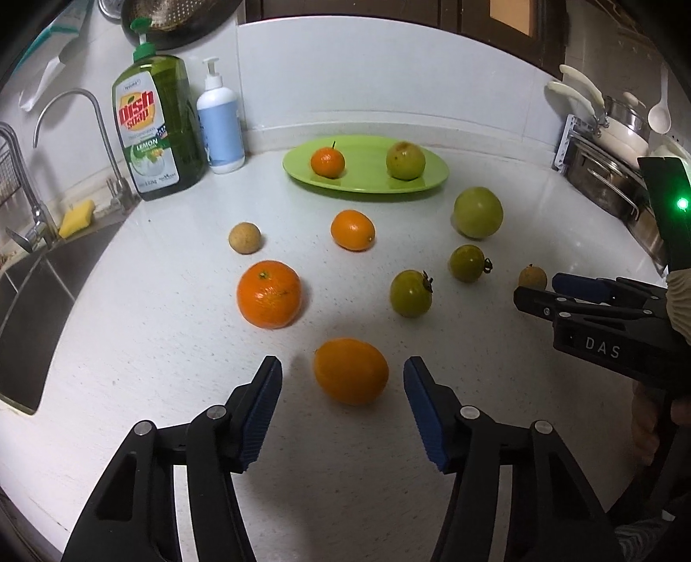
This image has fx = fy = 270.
- Suppose the large orange @ (270, 289) is pushed on its right side, camera view. Does it slide toward the green apple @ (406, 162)?
- no
- To place a cup beside the green apple on the side away from the large orange @ (270, 289), should it go right or left of the green apple in the image?
- right
- Cropping in from just one edge, from which edge, top or bottom, would the green apple survive longer than the large orange @ (270, 289)?
- bottom
